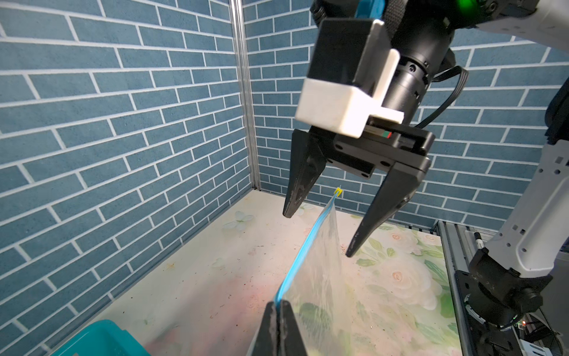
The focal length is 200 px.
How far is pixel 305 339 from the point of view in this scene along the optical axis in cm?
11.3

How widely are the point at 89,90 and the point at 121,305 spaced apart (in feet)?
1.492

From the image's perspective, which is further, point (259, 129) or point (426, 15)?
point (259, 129)

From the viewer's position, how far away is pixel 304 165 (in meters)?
0.178

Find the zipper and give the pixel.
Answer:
[307,240]

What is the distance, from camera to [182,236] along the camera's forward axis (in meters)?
0.676

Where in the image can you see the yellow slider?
(338, 192)

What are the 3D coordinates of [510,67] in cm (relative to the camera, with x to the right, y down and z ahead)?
(53.6, -27.4, 46.0)

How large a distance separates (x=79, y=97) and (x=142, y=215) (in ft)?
0.911

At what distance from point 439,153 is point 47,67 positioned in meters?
0.921

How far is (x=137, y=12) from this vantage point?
17.52 inches

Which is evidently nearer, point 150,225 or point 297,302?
point 297,302

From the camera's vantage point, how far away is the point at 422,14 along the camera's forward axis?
152 mm

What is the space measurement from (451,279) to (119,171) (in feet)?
2.770

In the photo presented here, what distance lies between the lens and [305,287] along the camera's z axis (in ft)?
0.385

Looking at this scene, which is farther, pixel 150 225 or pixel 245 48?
pixel 245 48

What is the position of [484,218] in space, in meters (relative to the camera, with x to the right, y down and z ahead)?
(0.633, 0.066, 0.607)

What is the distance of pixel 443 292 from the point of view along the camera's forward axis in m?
0.468

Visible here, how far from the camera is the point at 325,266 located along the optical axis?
149mm
